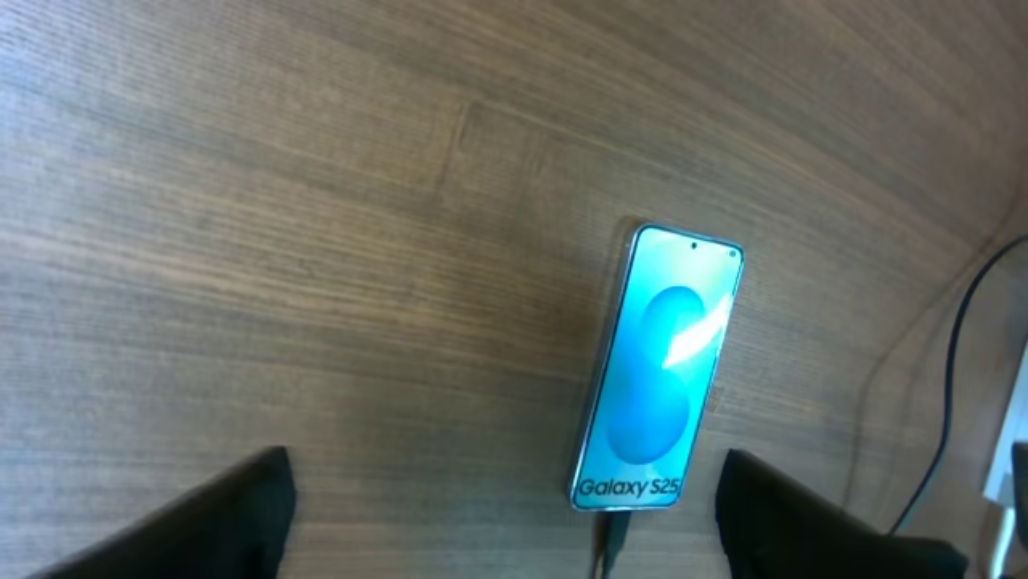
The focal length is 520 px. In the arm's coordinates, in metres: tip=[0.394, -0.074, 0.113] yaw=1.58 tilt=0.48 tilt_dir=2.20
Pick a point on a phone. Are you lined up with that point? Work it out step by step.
Phone: pixel (683, 266)
Where the gripper would land: (387, 320)
Error right in the picture ≈ 0.142 m
Error up in the picture ≈ 0.017 m
Picture right, in the arm's axes = (cos(yaw), sin(yaw)) = (cos(1.58), sin(1.58)) = (-0.009, 1.000)
Picture up, in the arm's axes = (-sin(yaw), cos(yaw)) = (-1.000, -0.009)
Move = error right · picture right + error up · picture up = 0.142 · (-0.009, 1.000) + 0.017 · (-1.000, -0.009) = (-0.018, 0.142) m
Goal = tip + move = (0.394, -0.074) + (-0.018, 0.142) = (0.376, 0.068) m
Length of the move = √((-0.018)² + 0.142²) = 0.143 m
Lined up (within 0.02 m)? 0.143 ≥ 0.02, so no
